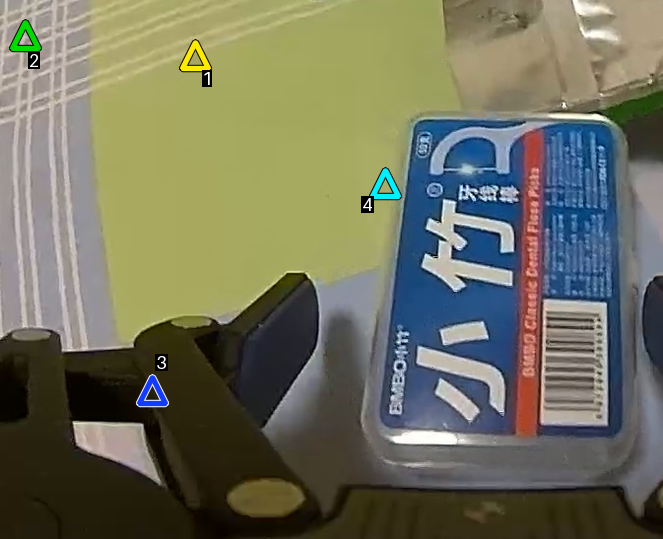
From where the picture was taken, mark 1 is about 9.4 inches away.
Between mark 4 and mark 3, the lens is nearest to mark 3.
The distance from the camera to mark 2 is 10.2 inches.
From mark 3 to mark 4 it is 4.9 inches.
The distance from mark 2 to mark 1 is 3.1 inches.
